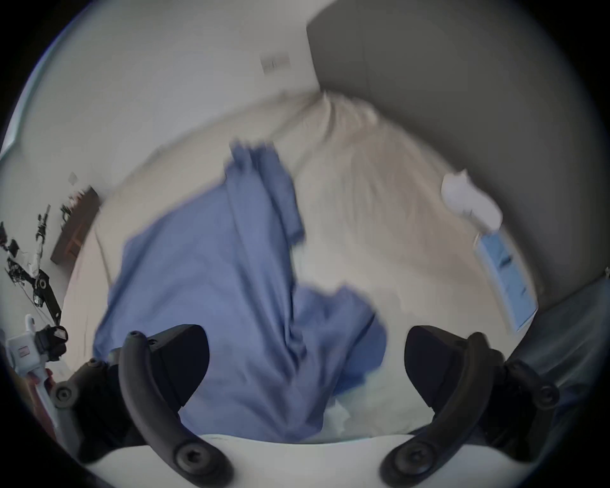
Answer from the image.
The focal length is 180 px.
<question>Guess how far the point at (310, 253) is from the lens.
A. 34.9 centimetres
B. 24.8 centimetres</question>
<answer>B.</answer>
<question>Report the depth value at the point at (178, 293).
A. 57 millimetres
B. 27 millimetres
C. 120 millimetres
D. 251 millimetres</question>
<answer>D.</answer>
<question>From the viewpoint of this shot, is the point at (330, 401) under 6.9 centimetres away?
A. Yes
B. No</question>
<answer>B.</answer>
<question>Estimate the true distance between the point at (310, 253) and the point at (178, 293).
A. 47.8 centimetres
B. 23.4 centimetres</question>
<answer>B.</answer>
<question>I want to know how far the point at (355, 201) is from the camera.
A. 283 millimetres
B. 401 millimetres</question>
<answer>A.</answer>
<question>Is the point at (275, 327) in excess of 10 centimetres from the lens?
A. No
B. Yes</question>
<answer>B.</answer>
